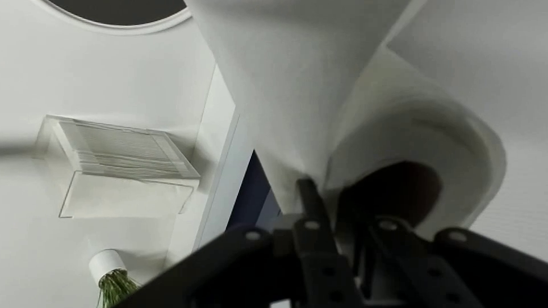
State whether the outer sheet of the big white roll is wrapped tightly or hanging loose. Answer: The outer sheet is hanging loose from the roll.
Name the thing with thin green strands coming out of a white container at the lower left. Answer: a potted plant
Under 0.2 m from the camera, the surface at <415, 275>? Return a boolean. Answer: True
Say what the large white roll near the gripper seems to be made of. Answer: paper
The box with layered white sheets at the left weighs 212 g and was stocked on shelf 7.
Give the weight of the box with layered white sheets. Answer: 212 g
